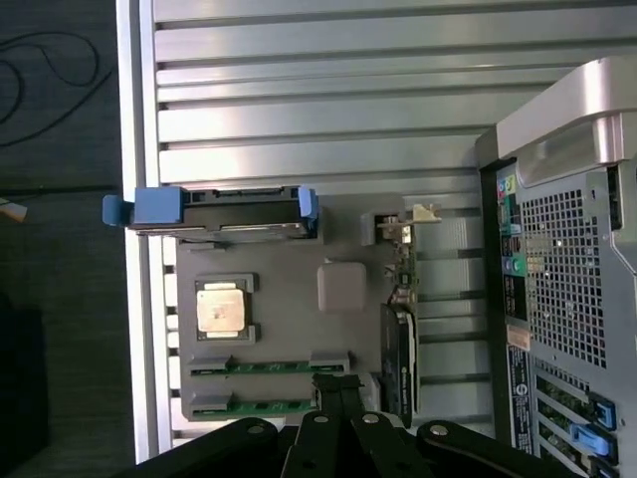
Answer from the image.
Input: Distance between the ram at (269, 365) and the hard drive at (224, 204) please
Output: 18.9 cm.
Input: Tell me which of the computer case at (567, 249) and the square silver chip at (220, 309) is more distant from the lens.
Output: The square silver chip.
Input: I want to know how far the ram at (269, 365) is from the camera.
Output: 35.6 cm.
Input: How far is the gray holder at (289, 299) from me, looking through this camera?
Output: 36.8 cm.
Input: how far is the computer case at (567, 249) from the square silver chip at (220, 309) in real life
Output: 28.0 cm.
